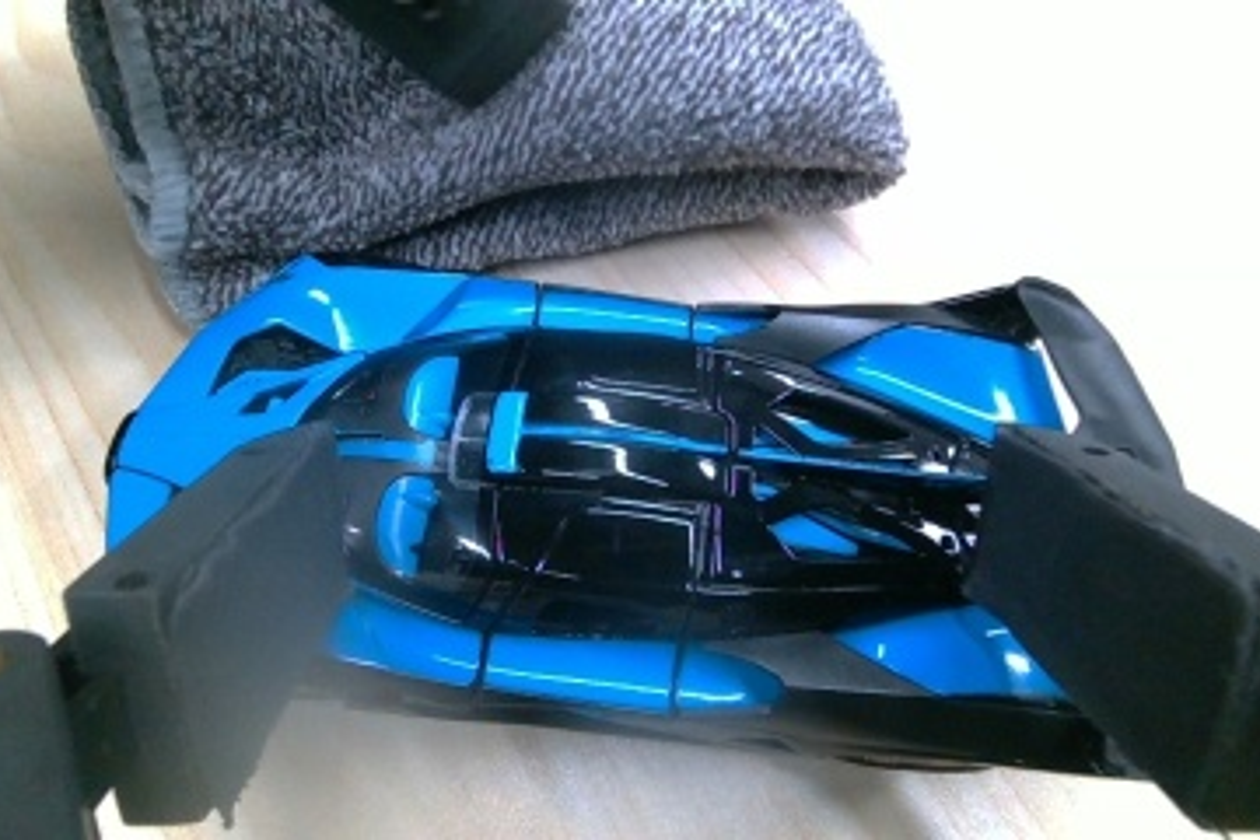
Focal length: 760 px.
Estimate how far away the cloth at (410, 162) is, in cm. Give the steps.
True size ≈ 14.1 cm
Edges: (113, 162), (901, 162)
Size in the image = 901 - 113 = 788 px
Distance = focal length × true size / size in the image = 760 × 14.1 / 788 = 13.6 cm
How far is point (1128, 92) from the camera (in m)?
0.18
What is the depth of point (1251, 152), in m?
0.17
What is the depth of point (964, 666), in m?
0.09
